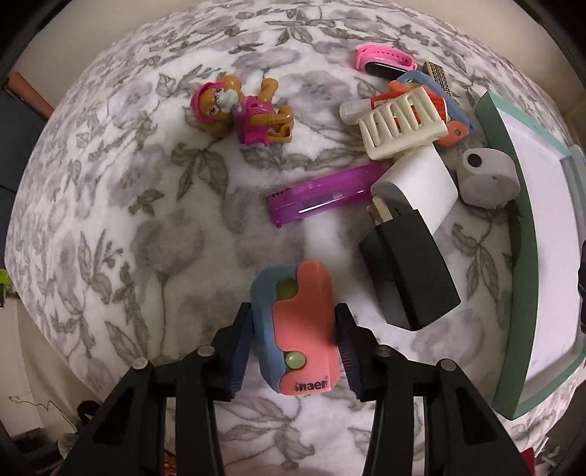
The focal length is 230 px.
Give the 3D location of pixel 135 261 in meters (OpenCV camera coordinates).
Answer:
(-0.115, 0.007, 0.136)

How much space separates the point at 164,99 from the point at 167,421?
0.288 m

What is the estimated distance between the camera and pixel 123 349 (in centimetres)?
12.8

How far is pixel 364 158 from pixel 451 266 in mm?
92

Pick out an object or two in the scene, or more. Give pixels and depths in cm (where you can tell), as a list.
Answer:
- cream rack [401, 122]: 9.8 cm
- purple lighter [322, 197]: 12.3 cm
- tray wall [523, 257]
- black charger [408, 269]: 8.6 cm
- white charger [417, 186]: 9.7 cm
- pink watch [384, 62]

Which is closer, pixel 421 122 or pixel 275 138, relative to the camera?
pixel 421 122

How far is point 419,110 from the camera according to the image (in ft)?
0.291

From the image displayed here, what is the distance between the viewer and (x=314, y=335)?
0.332 ft

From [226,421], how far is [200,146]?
197 mm

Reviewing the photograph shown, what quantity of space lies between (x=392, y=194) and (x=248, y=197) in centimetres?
8.5

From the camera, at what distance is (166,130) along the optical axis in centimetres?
15.2

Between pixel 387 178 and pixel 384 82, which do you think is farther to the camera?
pixel 384 82

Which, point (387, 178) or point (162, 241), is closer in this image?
point (387, 178)

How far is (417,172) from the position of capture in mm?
98

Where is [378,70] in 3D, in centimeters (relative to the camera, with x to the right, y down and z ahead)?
(7.6, -15.8, 13.8)

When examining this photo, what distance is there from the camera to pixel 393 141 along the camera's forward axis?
0.338 ft

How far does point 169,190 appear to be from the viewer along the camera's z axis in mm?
142

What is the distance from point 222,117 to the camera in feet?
0.421
